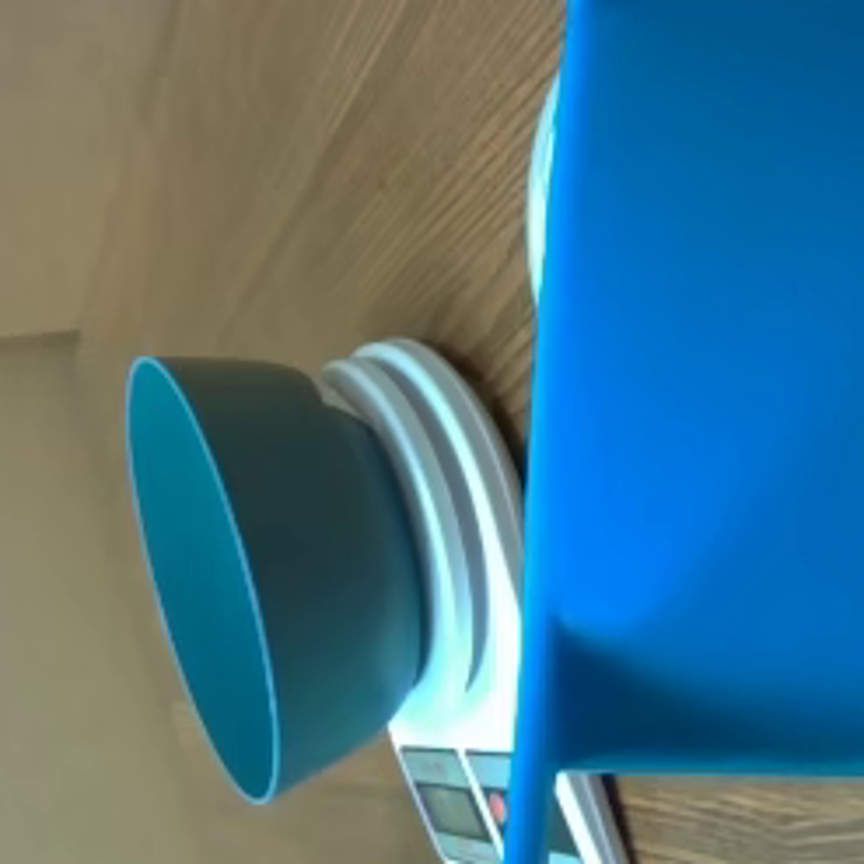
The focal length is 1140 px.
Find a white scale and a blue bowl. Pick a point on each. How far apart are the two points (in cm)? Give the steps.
White scale: at (393, 383), depth ≈ 39.5 cm
Blue bowl: at (278, 536), depth ≈ 34.5 cm
Difference across the image ≈ 6.3 cm
Depth difference = 39.5 - 34.5 = 5.0 cm
Straight-line distance = √(difference across the image² + depth difference²) = √(6.3² + 5.0²) = 8.0 cm
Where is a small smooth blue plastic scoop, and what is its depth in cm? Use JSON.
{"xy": [844, 309], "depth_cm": 7.9}
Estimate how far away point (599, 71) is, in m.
0.079
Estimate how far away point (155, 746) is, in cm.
115.9
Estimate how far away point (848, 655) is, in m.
0.082
